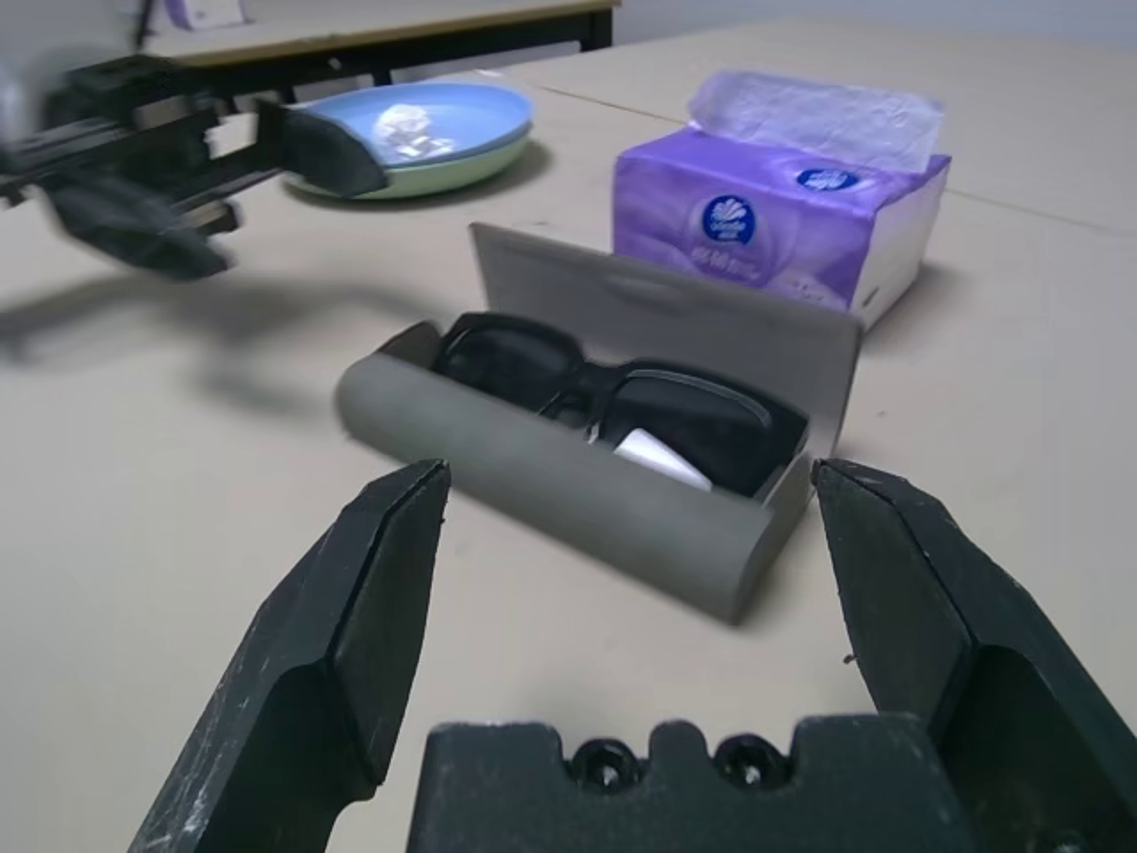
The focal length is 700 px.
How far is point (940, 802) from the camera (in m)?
0.057
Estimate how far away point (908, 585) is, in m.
0.092
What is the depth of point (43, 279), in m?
0.361
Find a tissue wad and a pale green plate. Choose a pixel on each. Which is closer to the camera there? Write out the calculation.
Tissue wad: pixel (803, 226), depth ≈ 27.1 cm
Pale green plate: pixel (413, 182), depth ≈ 43.7 cm
Depths: 27.1 < 43.7
Closer to the camera: tissue wad
